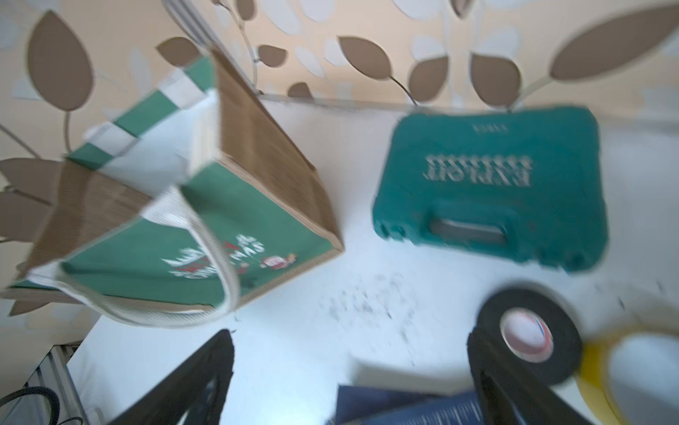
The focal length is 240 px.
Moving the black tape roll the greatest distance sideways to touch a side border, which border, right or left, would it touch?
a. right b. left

b.

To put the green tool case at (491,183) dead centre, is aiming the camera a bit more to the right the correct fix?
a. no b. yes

b.

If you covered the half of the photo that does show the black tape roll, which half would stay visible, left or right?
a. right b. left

b.

